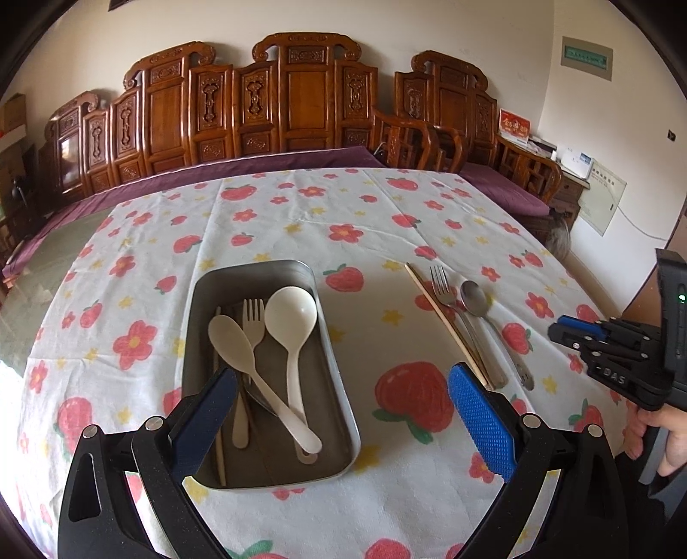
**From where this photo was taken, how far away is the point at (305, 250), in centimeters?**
about 37.7 centimeters

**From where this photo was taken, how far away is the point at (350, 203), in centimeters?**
about 49.6 centimeters

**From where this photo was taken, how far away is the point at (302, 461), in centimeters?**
about 18.2 centimeters

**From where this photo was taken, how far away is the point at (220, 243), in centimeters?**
about 38.0 centimeters

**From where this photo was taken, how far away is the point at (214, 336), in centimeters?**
about 22.7 centimeters

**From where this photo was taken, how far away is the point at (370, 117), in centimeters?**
about 110.6 centimeters

